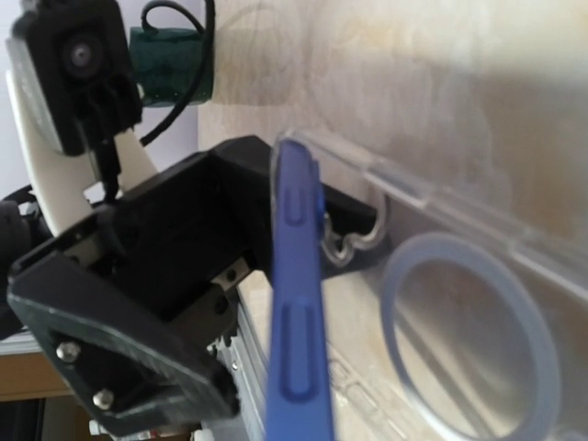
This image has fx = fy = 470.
Question: The spot at pixel (132,246) is how far from the camera?
[A] 285 millimetres
[B] 167 millimetres
Answer: B

Question: Which is further off, the spot at pixel (185,385) or the spot at pixel (338,239)?
[A] the spot at pixel (338,239)
[B] the spot at pixel (185,385)
Answer: A

Question: Report the point-to-point distance between the spot at pixel (185,385) and the dark green roll located at (170,64).
[A] 410 millimetres
[B] 201 millimetres
[C] 287 millimetres
Answer: A

Question: Where along the depth axis is the dark green roll located at (170,64), counting from the camera?
[A] 829 millimetres
[B] 453 millimetres
[C] 248 millimetres
[D] 135 millimetres
Answer: B

Question: Please estimate how far the spot at pixel (505,236) lies from the spot at pixel (132,246).
[A] 65 millimetres
[B] 125 millimetres
Answer: B

Question: So how far away from us is the spot at pixel (385,391) in this picture?
[A] 89 millimetres
[B] 168 millimetres
[C] 320 millimetres
[D] 47 millimetres
Answer: B

